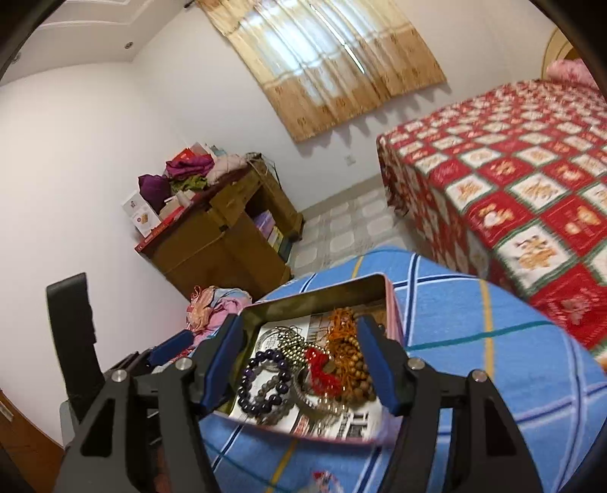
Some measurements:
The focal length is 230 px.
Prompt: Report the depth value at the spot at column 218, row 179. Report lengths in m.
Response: Roughly 1.342 meters.

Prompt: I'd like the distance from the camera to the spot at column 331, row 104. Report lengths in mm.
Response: Roughly 1536 millimeters.

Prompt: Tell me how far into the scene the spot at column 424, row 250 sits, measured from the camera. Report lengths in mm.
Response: Roughly 1063 millimeters.

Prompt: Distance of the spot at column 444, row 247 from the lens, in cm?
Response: Roughly 54.0 centimeters.

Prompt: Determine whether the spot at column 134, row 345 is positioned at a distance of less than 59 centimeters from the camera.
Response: No.

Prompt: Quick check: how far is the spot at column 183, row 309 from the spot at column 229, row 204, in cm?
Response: Roughly 73.7 centimeters.

